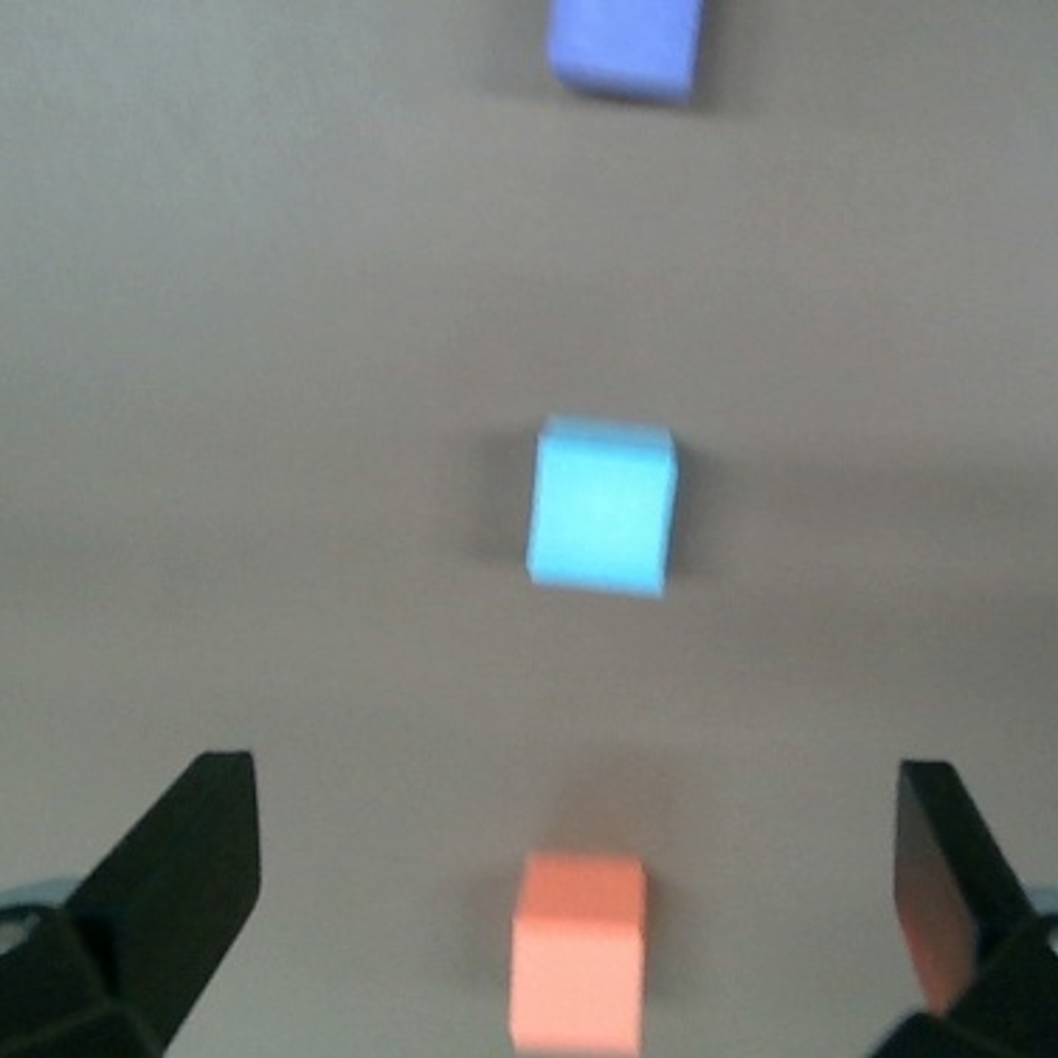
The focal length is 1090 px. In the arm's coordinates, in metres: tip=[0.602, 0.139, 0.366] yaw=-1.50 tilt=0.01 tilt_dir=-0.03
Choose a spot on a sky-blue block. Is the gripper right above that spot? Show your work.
Sky-blue block: at (606, 479)
Where the gripper would land: (630, 426)
Offset right in the image ≈ -0.009 m
Offset up in the image ≈ -0.016 m
Image right, in the arm's axes = (cos(yaw), sin(yaw)) = (cos(-1.50), sin(-1.50)) = (0.071, -0.997)
Image up, in the arm's axes = (-sin(yaw), cos(yaw)) = (0.997, 0.071)
Move = offset right × image right + offset up × image up = -0.009 × (0.071, -0.997) + (-0.016) × (0.997, 0.071) = (-0.017, 0.008) m
New position = tip + move = (0.602, 0.139) + (-0.017, 0.008) = (0.585, 0.147) m
Distance to move = √((-0.017)² + 0.008²) = 0.019 m
Lined up (within 0.02 m)? 0.019 < 0.02, so yes
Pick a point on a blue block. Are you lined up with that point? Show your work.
Blue block: at (626, 29)
Where the gripper would land: (630, 426)
Offset right in the image ≈ 0.001 m
Offset up in the image ≈ 0.176 m
Image right, in the arm's axes = (cos(yaw), sin(yaw)) = (cos(-1.50), sin(-1.50)) = (0.071, -0.997)
Image up, in the arm's axes = (-sin(yaw), cos(yaw)) = (0.997, 0.071)
Move = offset right × image right + offset up × image up = 0.001 × (0.071, -0.997) + 0.176 × (0.997, 0.071) = (0.176, 0.011) m
New position = tip + move = (0.602, 0.139) + (0.176, 0.011) = (0.778, 0.150) m
Distance to move = √(0.176² + 0.011²) = 0.176 m
Lined up (within 0.02 m)? 0.176 ≥ 0.02, so no
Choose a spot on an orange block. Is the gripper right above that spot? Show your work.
Orange block: at (581, 910)
Where the gripper would land: (630, 426)
Offset right in the image ≈ -0.026 m
Offset up in the image ≈ -0.236 m
Image right, in the arm's axes = (cos(yaw), sin(yaw)) = (cos(-1.50), sin(-1.50)) = (0.071, -0.997)
Image up, in the arm's axes = (-sin(yaw), cos(yaw)) = (0.997, 0.071)
Move = offset right × image right + offset up × image up = -0.026 × (0.071, -0.997) + (-0.236) × (0.997, 0.071) = (-0.237, 0.009) m
New position = tip + move = (0.602, 0.139) + (-0.237, 0.009) = (0.365, 0.148) m
Distance to move = √((-0.237)² + 0.009²) = 0.237 m
Lined up (within 0.02 m)? 0.237 ≥ 0.02, so no
